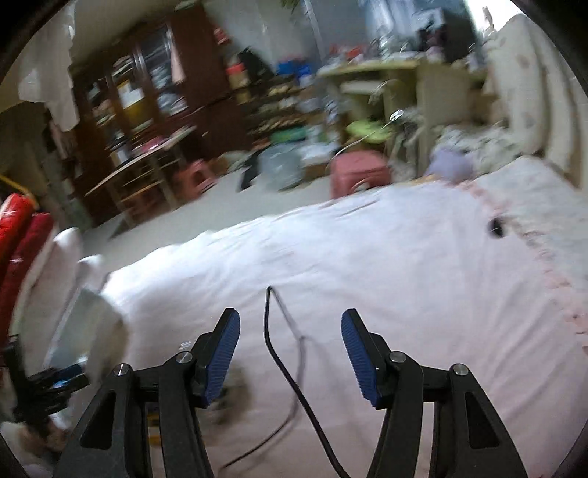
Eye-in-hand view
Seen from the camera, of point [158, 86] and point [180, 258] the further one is point [158, 86].
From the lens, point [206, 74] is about 2.03 meters away.
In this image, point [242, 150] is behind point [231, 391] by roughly 2.36 meters.
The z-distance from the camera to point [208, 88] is 2.16 meters.
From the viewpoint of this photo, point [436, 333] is 0.27 meters away.
